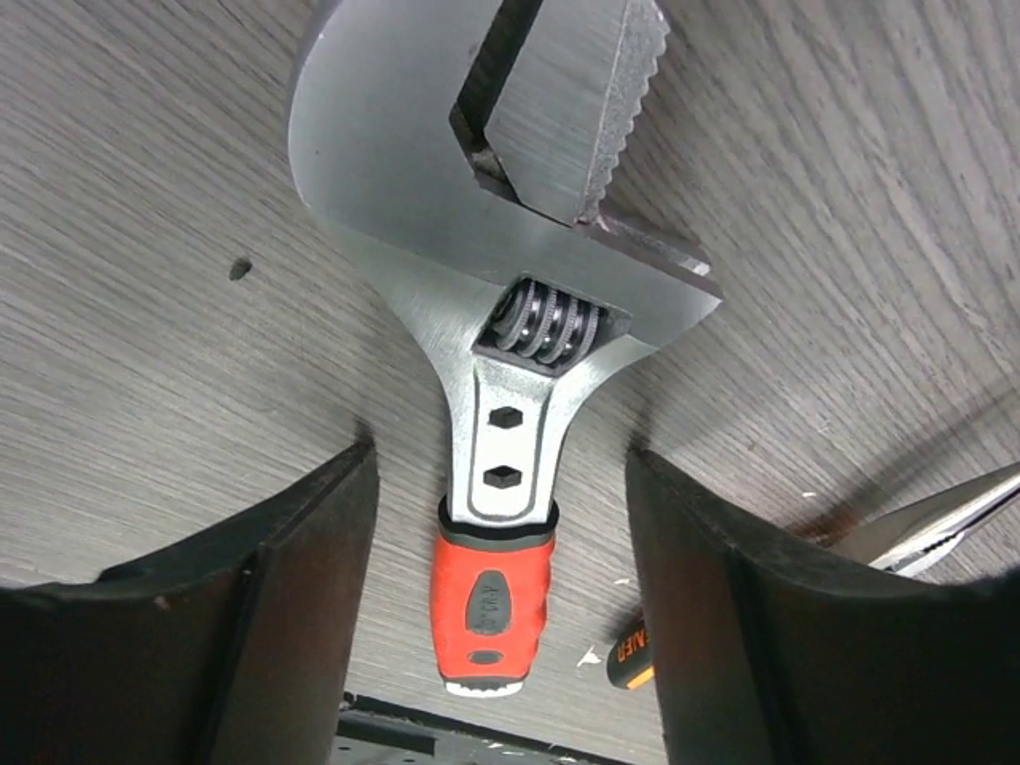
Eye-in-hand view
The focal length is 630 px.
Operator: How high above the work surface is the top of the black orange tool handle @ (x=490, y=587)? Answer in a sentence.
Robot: Measured up from the work surface, the highest point of the black orange tool handle @ (x=490, y=587) is at 1.6 centimeters.
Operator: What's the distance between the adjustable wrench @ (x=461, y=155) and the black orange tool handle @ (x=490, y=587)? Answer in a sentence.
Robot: The straight-line distance between the adjustable wrench @ (x=461, y=155) and the black orange tool handle @ (x=490, y=587) is 12.1 centimeters.
